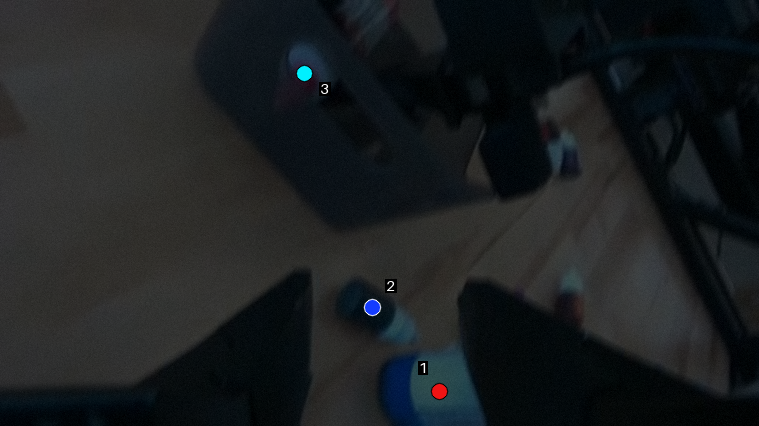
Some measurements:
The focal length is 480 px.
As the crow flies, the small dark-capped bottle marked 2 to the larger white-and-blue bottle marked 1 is 5 cm.
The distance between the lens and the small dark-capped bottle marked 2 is 22 cm.
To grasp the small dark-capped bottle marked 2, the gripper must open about 2 cm.
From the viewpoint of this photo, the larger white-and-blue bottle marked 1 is 20 cm away.
